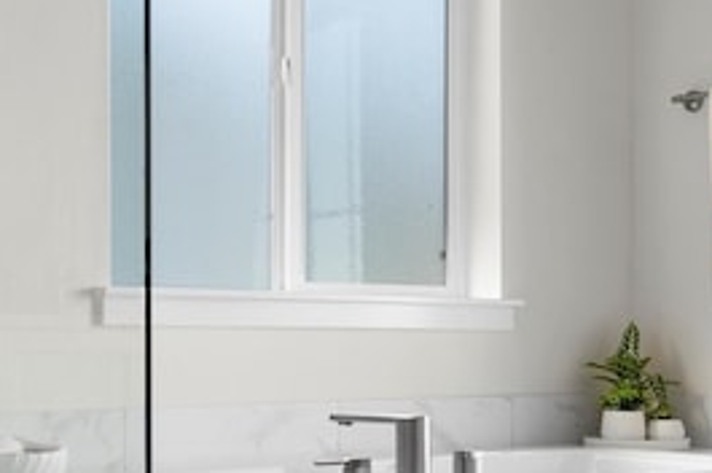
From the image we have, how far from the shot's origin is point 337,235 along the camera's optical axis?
384 centimetres

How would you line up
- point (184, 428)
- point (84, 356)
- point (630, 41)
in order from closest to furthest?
point (84, 356) < point (184, 428) < point (630, 41)

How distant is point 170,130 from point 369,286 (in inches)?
26.5

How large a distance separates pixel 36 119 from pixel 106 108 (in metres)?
0.13

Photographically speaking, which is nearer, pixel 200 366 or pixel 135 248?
pixel 135 248

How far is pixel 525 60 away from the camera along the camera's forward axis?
13.5ft

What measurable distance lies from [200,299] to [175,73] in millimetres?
552

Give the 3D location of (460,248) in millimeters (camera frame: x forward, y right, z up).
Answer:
(4080, 286, -34)

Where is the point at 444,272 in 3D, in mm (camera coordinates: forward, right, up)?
(4060, 241, -99)

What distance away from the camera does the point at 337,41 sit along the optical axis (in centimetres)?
388

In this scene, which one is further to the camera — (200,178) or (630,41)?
(630,41)

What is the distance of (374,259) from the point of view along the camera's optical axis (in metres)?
3.90

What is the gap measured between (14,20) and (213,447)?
1277 millimetres

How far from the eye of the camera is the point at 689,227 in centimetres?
418

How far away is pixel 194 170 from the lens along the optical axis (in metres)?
3.59

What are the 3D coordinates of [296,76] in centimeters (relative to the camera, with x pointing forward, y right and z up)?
(377, -15, 39)

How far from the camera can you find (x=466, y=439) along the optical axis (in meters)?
3.91

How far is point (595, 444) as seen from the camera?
4017 millimetres

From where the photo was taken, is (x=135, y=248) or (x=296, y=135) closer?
(x=135, y=248)

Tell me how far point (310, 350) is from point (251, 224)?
34 centimetres

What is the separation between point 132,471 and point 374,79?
6.12 ft

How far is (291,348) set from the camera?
142 inches

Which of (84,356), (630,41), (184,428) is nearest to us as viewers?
(84,356)
